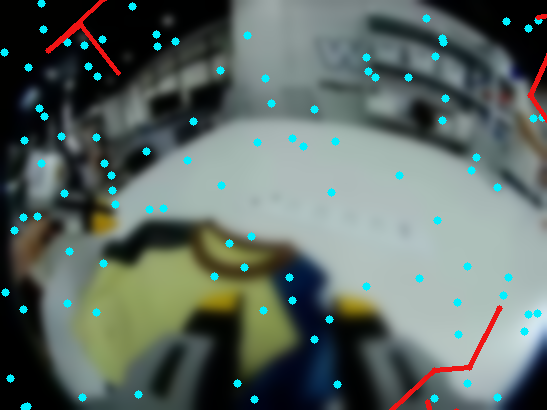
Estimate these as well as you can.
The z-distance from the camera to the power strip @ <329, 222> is 24 centimeters.
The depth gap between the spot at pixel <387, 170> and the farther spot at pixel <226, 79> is 136 centimeters.
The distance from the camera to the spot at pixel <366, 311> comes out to 8 centimeters.
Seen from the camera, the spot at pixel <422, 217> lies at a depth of 24 centimeters.
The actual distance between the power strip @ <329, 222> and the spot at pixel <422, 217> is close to 17 centimeters.
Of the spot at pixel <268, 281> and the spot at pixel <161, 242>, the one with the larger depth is the spot at pixel <161, 242>.
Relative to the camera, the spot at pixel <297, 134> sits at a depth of 56 centimeters.
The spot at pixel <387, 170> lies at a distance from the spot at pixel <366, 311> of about 36 centimeters.
